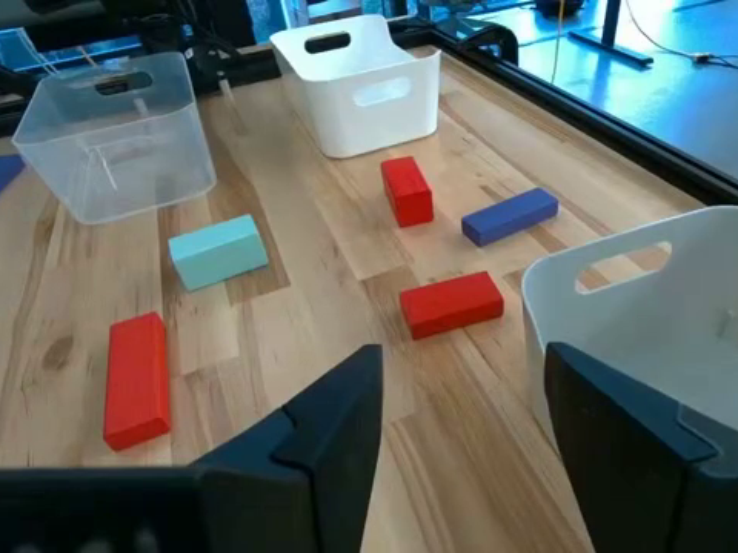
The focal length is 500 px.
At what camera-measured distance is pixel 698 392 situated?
0.812 feet

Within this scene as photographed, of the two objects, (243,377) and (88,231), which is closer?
(243,377)

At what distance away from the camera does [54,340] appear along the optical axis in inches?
13.92

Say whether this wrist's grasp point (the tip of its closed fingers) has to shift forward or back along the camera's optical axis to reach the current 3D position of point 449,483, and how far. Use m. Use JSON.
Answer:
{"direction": "forward", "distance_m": 0.130}

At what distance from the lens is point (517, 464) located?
0.238 meters

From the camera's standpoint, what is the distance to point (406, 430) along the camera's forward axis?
0.262 metres

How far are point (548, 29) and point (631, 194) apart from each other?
11.629 feet

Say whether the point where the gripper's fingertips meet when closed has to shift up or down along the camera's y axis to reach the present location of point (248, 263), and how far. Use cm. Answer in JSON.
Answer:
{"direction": "up", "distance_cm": 2.8}

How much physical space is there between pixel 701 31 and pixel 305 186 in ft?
12.795

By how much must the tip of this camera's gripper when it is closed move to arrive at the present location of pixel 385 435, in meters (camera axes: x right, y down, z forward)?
(-0.014, 0.065, 0.155)

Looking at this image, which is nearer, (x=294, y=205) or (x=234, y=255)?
(x=234, y=255)

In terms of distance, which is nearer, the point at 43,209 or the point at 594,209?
the point at 594,209

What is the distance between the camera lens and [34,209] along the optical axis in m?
0.499

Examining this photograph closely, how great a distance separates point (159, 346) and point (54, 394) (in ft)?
0.220

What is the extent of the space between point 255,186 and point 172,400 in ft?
0.785

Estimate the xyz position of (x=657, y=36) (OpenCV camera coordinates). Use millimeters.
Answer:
(1970, -1651, 3195)

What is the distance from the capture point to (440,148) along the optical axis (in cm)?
49.3

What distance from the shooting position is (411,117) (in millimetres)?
491

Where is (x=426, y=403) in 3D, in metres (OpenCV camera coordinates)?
(0.032, 0.070, 0.273)

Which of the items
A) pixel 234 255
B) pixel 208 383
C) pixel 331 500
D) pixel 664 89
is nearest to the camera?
pixel 331 500

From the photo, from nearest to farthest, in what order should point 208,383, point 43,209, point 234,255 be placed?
1. point 208,383
2. point 234,255
3. point 43,209

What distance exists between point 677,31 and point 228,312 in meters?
4.003

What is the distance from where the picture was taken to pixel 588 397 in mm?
80

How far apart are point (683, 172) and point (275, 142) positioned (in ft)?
1.308

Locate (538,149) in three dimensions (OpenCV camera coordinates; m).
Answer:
(0.165, -0.123, 0.467)

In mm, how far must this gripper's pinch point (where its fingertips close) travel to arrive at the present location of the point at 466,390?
176

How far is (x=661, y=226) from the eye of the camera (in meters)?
0.230
